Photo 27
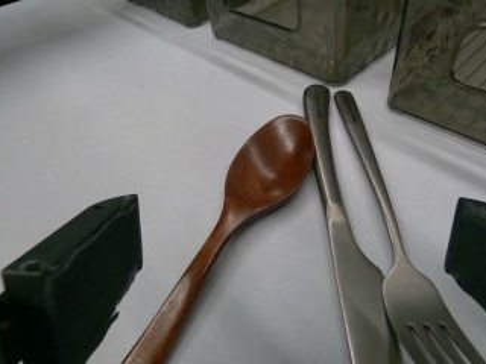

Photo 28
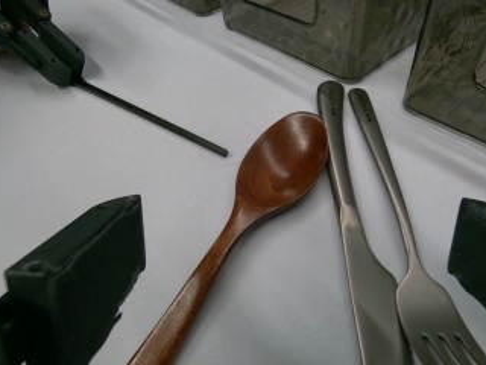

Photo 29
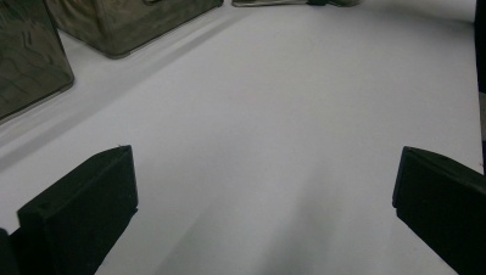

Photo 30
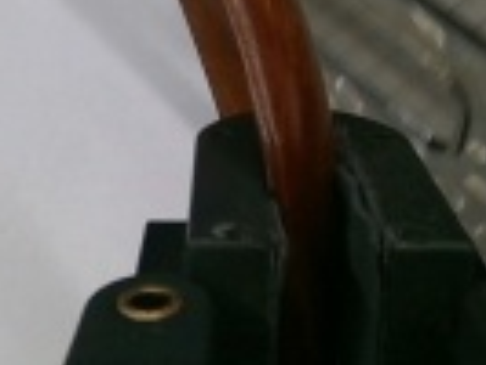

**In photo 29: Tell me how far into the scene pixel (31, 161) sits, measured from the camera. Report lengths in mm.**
139

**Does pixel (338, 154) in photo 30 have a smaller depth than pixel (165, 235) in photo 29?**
yes

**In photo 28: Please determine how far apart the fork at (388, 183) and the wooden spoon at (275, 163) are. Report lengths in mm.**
57

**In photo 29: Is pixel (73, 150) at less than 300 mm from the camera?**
yes

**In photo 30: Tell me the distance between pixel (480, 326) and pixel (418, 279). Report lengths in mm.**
7

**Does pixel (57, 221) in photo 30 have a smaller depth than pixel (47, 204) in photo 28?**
no

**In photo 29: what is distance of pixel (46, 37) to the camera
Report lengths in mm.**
149

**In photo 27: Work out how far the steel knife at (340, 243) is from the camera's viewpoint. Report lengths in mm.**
146

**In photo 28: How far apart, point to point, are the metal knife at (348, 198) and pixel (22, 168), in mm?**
200

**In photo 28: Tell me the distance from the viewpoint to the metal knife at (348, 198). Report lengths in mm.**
159

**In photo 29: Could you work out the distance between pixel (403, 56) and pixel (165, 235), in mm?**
281

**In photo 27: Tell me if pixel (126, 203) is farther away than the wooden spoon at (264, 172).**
no

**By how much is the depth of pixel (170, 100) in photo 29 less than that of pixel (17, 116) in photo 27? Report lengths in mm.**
92

